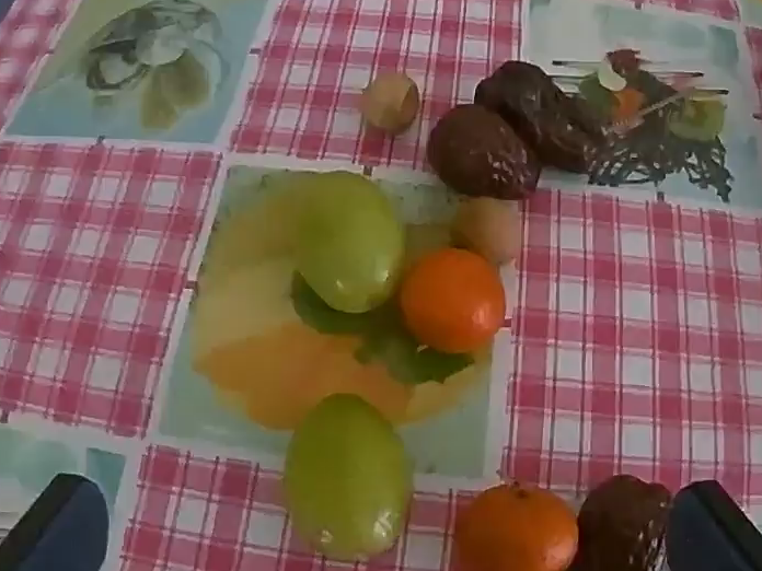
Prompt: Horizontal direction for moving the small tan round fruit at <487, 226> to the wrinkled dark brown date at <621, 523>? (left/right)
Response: right

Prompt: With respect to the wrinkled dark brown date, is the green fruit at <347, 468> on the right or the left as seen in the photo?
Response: left

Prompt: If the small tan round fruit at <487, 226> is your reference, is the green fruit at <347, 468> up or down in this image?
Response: down

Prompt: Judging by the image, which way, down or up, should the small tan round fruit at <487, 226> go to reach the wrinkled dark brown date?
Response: down

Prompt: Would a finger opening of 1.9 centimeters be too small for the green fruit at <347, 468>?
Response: Yes

